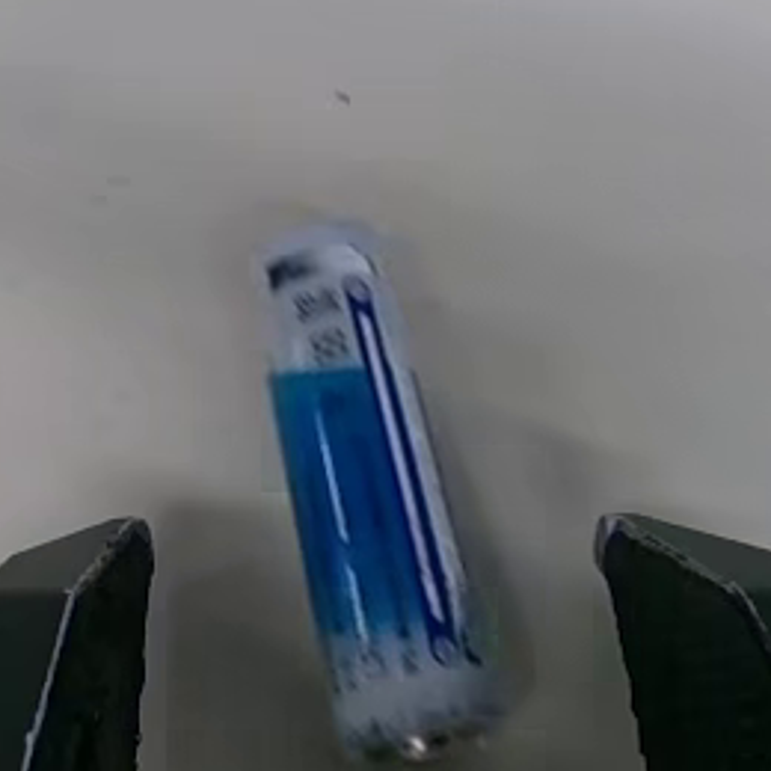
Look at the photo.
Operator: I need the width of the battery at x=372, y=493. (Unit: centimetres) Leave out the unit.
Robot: 1.4
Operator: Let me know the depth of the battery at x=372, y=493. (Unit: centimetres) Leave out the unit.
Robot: 10.6
